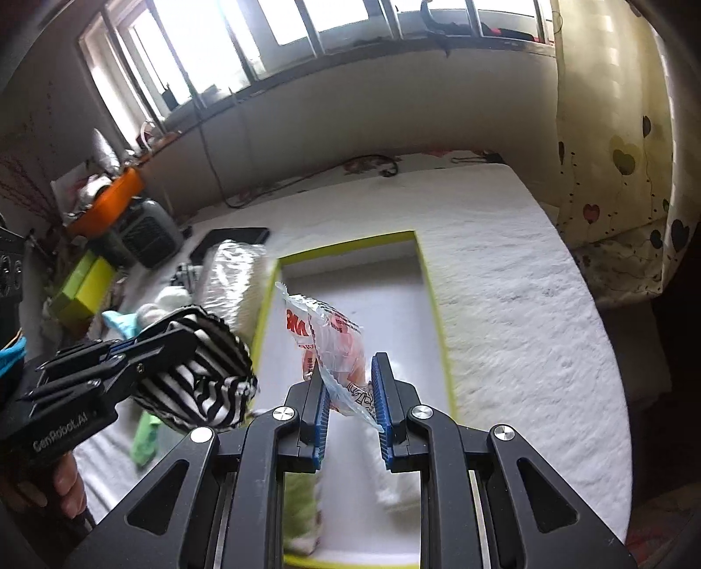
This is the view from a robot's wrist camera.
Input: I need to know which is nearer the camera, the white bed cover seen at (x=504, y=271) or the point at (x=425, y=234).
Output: the white bed cover seen at (x=504, y=271)
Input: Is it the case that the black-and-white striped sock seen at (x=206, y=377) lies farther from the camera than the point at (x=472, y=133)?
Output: no
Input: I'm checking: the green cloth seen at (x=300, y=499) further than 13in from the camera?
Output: no
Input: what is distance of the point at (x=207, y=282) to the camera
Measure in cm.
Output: 24.3cm
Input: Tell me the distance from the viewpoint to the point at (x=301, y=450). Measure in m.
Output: 0.067m
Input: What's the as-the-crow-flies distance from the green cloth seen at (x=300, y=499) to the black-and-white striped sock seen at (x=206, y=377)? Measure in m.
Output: 0.098m
